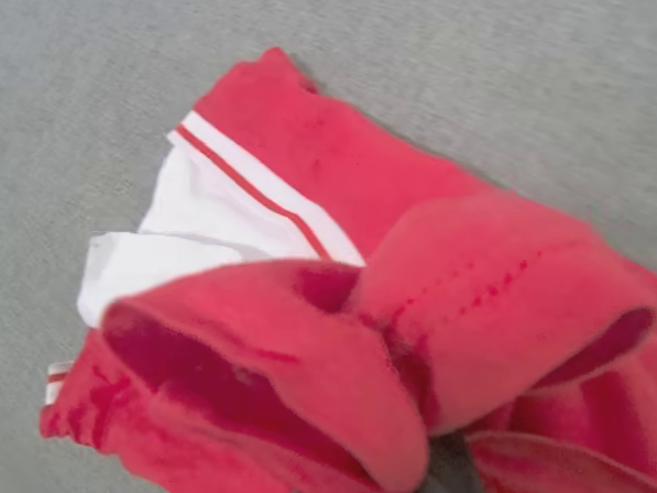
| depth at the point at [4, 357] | 281 mm |
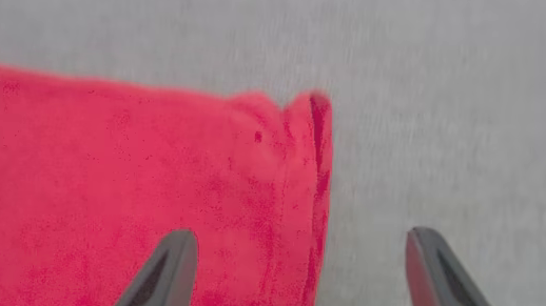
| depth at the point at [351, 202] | 224 mm |
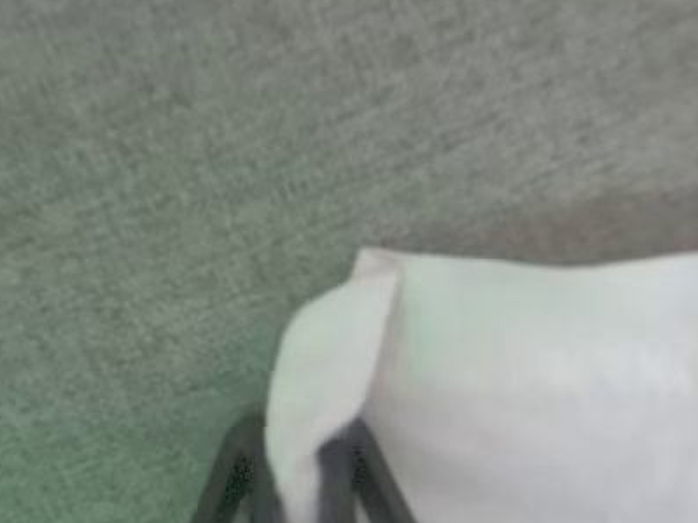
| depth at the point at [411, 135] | 102 mm |
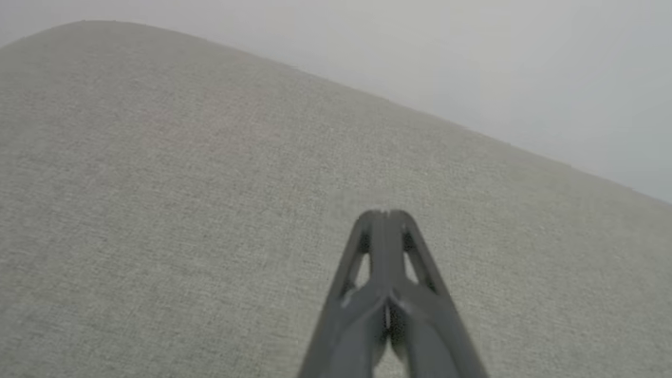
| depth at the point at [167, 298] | 230 mm |
